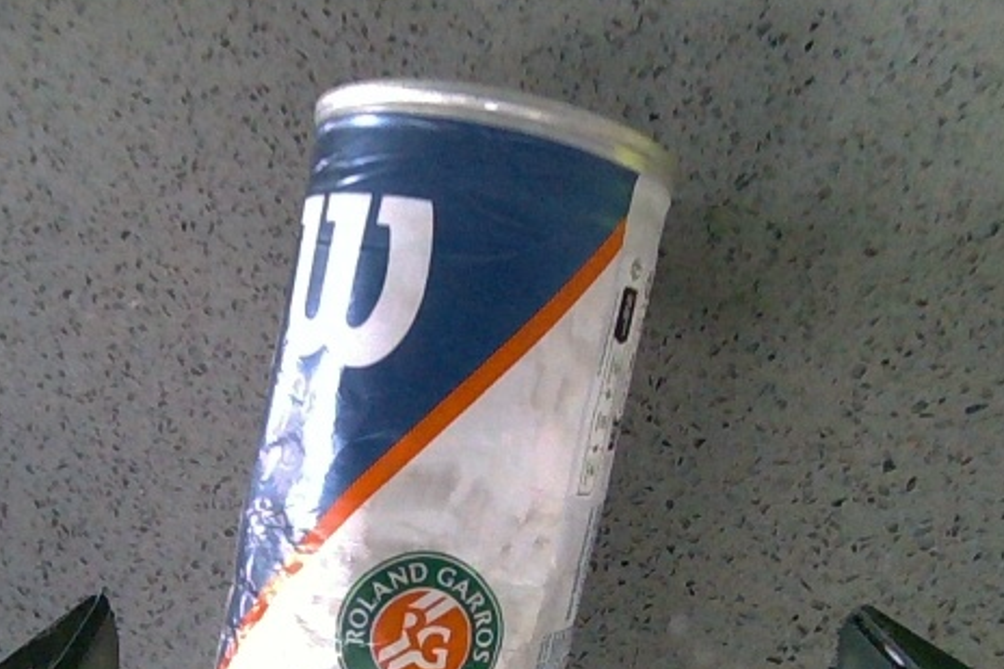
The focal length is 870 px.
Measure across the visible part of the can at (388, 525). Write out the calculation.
Physical span ≈ 6.3 cm
Endpoints: (249, 499), (587, 563)
Span in the image = √((587 - 249)² + (563 - 499)²) = 344 px
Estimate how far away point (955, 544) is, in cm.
18.5
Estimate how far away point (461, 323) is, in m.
0.140
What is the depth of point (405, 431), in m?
0.142
